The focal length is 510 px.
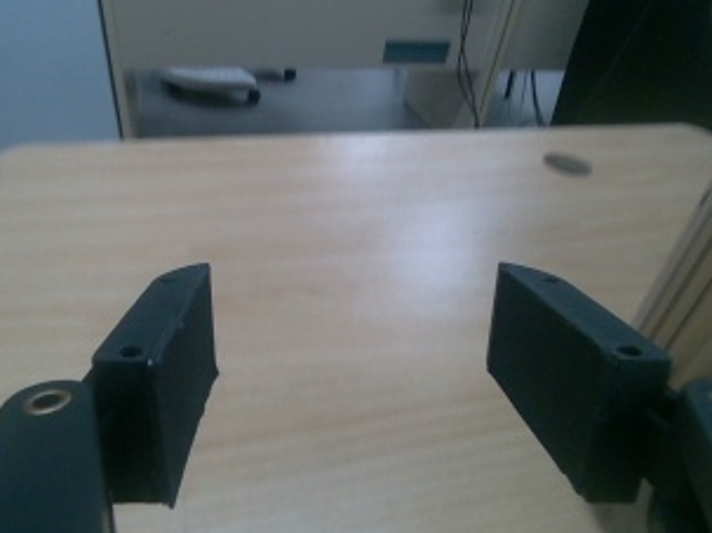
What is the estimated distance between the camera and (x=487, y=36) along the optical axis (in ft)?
5.27

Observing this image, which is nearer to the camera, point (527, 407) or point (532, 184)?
point (527, 407)

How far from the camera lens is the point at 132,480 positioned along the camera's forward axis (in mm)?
68

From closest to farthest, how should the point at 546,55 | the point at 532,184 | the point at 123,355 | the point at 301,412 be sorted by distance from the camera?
the point at 123,355
the point at 301,412
the point at 532,184
the point at 546,55

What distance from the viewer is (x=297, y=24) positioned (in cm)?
140.7

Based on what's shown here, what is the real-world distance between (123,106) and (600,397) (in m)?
1.54

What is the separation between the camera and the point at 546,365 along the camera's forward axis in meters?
0.09

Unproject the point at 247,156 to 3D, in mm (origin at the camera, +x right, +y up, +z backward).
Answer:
(-104, 105, -477)

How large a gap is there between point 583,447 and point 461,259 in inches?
12.71

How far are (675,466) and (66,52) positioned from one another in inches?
59.57

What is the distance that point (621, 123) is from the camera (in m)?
1.43

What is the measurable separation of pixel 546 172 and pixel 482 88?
1285mm

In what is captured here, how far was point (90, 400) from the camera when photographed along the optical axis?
63 mm

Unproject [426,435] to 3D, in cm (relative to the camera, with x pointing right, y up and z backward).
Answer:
(3.6, -8.8, -27.0)

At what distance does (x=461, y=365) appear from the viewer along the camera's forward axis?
312 mm

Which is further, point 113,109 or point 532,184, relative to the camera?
point 113,109

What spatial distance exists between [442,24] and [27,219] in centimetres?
144.9

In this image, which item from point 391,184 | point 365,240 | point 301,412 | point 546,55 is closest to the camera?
point 301,412

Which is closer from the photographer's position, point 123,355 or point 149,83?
point 123,355

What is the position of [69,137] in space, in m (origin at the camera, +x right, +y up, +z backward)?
(-0.812, 0.367, -1.361)

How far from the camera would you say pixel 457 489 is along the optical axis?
25.1cm

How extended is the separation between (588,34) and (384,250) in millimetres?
1354

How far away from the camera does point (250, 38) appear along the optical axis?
1.39 metres
